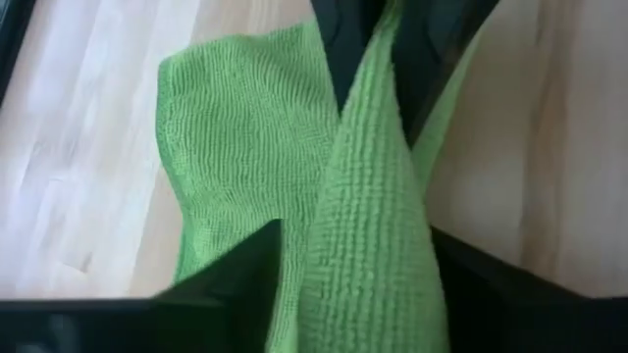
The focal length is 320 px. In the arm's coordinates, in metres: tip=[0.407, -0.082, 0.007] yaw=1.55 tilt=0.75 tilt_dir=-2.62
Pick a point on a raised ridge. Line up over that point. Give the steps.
Raised ridge: pixel (373, 265)
Going straight down, the gripper lands at: (360, 239)
Gap right in the picture ≈ 0.020 m
Gap up in the picture ≈ -0.011 m
Picture right, in the arm's axes = (cos(yaw), sin(yaw)) = (cos(1.55), sin(1.55)) = (0.021, 1.000)
Picture up, in the arm's axes = (-sin(yaw), cos(yaw)) = (-1.000, 0.021)
Move = gap right × picture right + gap up × picture up = 0.020 × (0.021, 1.000) + (-0.011) × (-1.000, 0.021) = (0.011, 0.020) m
Target = tip + move = (0.407, -0.082) + (0.011, 0.020) = (0.418, -0.062) m
Distance to move = √(0.011² + 0.020²) = 0.023 m
Lined up before moving (within 0.02 m)? 0.023 ≥ 0.02, so no
